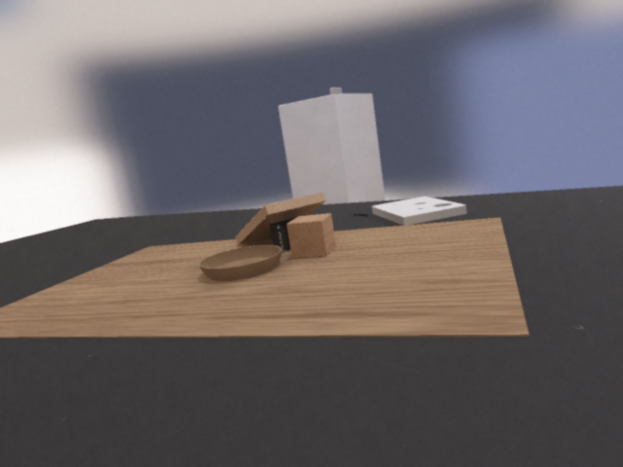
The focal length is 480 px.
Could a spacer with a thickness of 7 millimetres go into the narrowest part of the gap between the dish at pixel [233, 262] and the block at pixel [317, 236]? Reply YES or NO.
YES

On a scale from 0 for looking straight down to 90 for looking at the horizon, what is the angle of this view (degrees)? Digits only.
79

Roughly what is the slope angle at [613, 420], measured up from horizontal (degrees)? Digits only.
0

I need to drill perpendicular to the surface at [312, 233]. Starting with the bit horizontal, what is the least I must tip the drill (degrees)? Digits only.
0

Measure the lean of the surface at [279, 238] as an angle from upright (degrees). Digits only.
0

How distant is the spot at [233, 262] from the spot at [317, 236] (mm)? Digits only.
106

